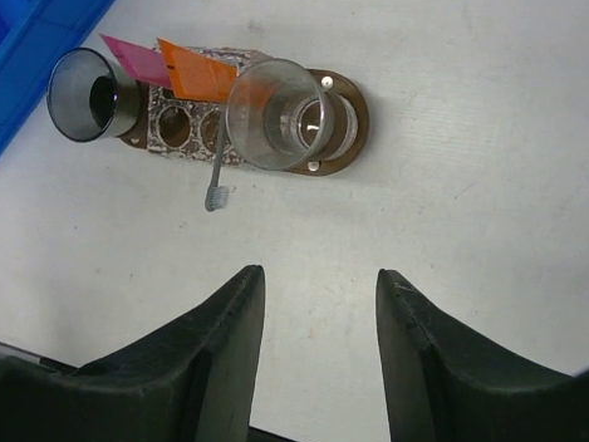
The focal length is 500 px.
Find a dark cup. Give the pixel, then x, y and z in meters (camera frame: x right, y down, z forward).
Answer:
(86,99), at (-0.202, -0.118, 0.490)

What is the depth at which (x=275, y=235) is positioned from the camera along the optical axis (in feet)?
1.747

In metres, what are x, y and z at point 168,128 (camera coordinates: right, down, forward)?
(-0.112, -0.083, 0.451)

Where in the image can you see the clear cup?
[280,129]

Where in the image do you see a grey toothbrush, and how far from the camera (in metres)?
(215,195), 0.384 metres

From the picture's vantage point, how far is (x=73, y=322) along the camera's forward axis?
2.193 ft

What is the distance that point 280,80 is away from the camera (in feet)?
1.304

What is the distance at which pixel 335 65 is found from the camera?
486mm

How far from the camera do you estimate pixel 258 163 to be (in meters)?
0.381

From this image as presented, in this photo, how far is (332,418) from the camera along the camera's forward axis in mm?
527

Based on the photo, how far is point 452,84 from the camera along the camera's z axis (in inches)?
17.40

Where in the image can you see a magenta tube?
(136, 58)

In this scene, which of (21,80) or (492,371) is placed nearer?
(492,371)

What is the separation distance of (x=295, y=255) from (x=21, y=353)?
0.452 metres

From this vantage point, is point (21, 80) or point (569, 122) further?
point (21, 80)

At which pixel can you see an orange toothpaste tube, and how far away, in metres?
[199,69], 0.378 metres

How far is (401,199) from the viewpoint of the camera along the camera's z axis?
0.472 m

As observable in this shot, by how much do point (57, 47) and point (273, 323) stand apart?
1.331 ft

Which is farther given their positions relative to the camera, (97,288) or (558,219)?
(97,288)

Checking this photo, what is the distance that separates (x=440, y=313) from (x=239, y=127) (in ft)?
1.038

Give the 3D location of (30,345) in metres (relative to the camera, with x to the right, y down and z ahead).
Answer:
(-0.364, 0.173, 0.707)

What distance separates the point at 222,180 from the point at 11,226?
1.127ft
